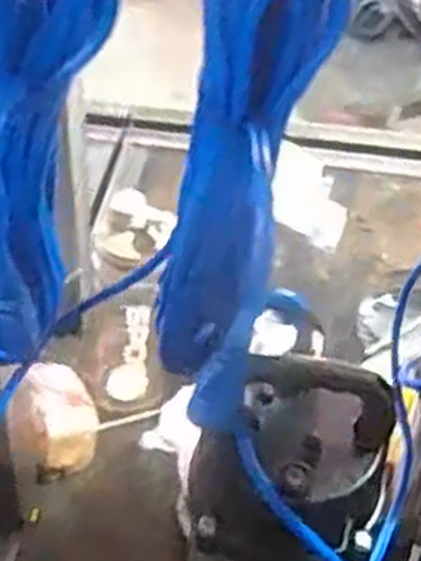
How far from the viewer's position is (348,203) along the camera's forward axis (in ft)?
4.19

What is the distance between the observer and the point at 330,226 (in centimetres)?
119.1

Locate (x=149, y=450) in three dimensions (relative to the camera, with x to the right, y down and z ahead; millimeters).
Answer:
(-60, 168, 962)

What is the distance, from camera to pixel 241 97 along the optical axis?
0.47 metres

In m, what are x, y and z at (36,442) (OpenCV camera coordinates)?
(-0.163, 0.151, 0.915)

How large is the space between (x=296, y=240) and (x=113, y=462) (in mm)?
379

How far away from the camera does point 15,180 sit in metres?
0.54

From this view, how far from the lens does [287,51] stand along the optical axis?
449mm

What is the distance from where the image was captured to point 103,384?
102.4 centimetres

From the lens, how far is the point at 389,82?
2703 mm

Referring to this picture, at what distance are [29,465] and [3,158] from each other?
469mm

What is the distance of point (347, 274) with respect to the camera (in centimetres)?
117.0

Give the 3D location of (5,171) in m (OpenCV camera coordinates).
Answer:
(-0.116, -0.062, 0.536)

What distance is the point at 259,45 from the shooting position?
0.45m

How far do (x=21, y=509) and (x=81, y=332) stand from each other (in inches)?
8.55
